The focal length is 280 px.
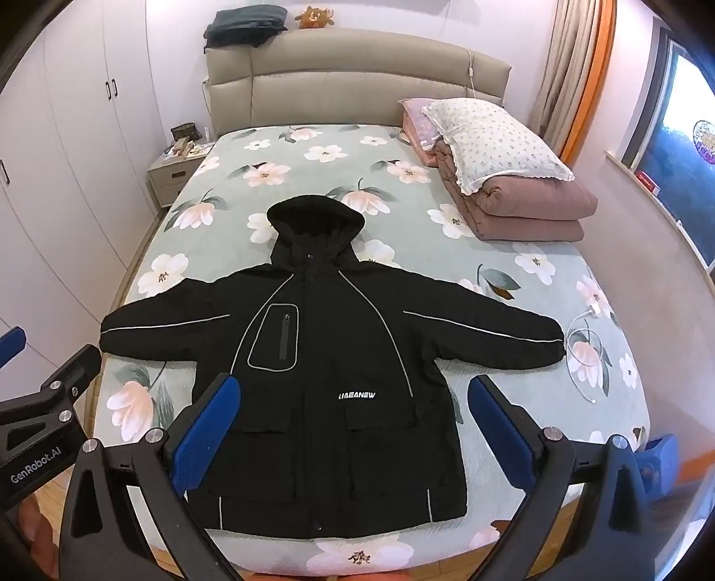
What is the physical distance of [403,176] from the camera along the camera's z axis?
3.597ft

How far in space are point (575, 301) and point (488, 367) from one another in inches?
20.41

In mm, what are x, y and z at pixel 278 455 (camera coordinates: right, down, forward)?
(-144, 293, 442)

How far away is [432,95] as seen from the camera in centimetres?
130.4

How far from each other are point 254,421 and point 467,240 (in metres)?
0.82

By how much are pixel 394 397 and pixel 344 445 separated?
0.14 meters

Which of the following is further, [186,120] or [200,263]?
[186,120]

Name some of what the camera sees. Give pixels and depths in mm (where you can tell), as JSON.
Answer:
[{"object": "dotted pillow", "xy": [494, 141], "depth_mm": 786}, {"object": "padded headboard", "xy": [358, 81], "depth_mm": 1234}, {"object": "white cable", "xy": [581, 353]}]

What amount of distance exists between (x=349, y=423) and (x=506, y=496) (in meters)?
0.40

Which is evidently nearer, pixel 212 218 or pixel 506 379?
pixel 506 379

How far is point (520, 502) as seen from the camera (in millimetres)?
412

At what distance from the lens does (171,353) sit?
1.770ft

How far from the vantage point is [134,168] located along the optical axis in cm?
120.4

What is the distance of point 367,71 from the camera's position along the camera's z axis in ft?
3.97

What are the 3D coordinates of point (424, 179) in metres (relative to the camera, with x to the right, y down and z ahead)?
(0.301, -0.517, 1.097)

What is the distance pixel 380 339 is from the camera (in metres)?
0.61

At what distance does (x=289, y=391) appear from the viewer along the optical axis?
52.3cm

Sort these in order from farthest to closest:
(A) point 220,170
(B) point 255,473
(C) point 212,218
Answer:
1. (A) point 220,170
2. (C) point 212,218
3. (B) point 255,473
